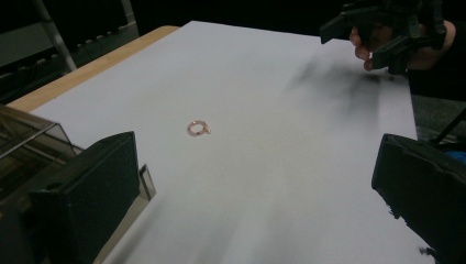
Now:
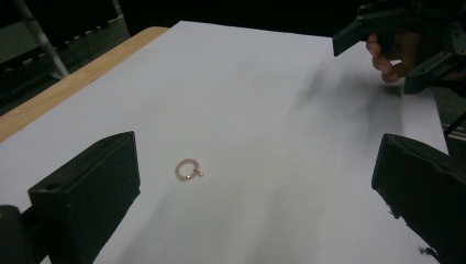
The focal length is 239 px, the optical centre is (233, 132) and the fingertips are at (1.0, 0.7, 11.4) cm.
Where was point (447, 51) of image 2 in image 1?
[404, 35]
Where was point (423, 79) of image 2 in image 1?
[386, 56]
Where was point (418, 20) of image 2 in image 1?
[387, 15]
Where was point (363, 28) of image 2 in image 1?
[345, 21]
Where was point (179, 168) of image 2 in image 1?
[190, 127]
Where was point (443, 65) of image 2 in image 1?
[401, 46]
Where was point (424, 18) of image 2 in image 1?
[392, 13]
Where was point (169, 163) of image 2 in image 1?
[182, 123]
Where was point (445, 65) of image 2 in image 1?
[402, 46]
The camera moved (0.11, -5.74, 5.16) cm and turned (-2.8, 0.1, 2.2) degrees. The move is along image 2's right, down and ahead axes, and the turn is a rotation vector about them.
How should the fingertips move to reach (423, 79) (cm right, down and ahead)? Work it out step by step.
In image 1: (386, 56)
Lens distortion: small
Corrected for the turn = (386, 56) rotated by (2.8, -0.1, -2.2) degrees = (385, 37)
Shift in y = 37 - 79 = -42 px
Pixels from centre = 37 - 132 = -95 px
Depth = (focal length * move down - pixels from centre * move ahead) / shift = (239 * (-5.74) - (-95) * 5.16) / (-42) = (-1371.86 - (-490.2)) / (-42) = -881.66 / (-42) = 21.0 cm
Right of the camera ~ 16.9 cm
Down from the camera ~ -4.7 cm
Offset = (right, down, depth) - fingertips = (16.9, -4.7, 21.0) - (1.0, 0.7, 11.4) = (15.9, -5.4, 9.6) cm
Is that point where the fingertips would close? no
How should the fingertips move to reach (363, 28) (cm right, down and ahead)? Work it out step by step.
In image 1: (345, 21)
Lens distortion: small
Corrected for the turn = (345, 21) rotated by (2.8, -0.1, -2.2) degrees = (343, 2)
Shift in y = 2 - 28 = -26 px
Pixels from centre = 2 - 132 = -130 px
Depth = (focal length * move down - pixels from centre * move ahead) / shift = (239 * (-5.74) - (-130) * 5.16) / (-26) = (-1371.86 - (-670.8)) / (-26) = -701.06 / (-26) = 27.0 cm
Right of the camera ~ 14.9 cm
Down from the camera ~ -11.8 cm
Offset = (right, down, depth) - fingertips = (14.9, -11.8, 27.0) - (1.0, 0.7, 11.4) = (13.9, -12.5, 15.6) cm
Is that point where the fingertips would close? no
